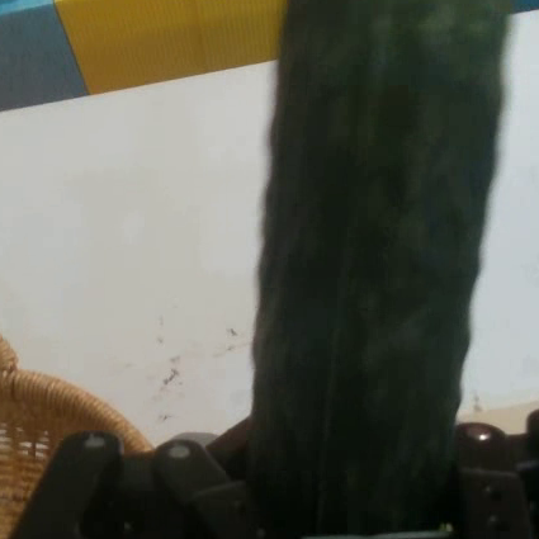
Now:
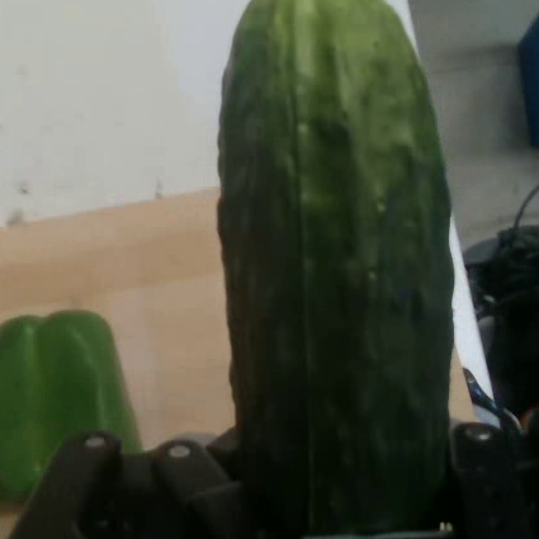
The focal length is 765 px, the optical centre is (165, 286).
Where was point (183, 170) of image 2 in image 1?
[499, 383]
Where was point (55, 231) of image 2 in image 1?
hidden
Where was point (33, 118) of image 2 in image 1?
hidden
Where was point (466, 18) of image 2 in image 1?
out of view
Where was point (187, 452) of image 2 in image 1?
on the gripper
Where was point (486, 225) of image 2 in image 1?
out of view
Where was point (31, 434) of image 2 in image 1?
out of view
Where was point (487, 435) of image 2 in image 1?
on the gripper
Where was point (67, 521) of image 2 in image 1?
on the gripper
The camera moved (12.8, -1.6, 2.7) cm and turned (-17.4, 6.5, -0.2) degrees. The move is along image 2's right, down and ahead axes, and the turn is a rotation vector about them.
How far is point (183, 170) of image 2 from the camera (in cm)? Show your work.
In image 1: (499, 383)
Lens distortion: small
With the camera's turn undone = (499, 383) rotated by (17.4, -6.5, 0.2) degrees = (402, 150)
Disparity in x = 402 - 183 = 219 px
Pixels from centre = 402 - 165 = 237 px
Depth = (focal length × move right - pixels from centre × move ahead) / disparity = (765 × 12.8 - 237 × 2.7) / 219 = (9792 - 639.9) / 219 = 9152.1 / 219 = 41.8 cm
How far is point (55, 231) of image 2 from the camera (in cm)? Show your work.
In image 1: hidden, so can't triangulate
Depth ≈ 40.3 cm
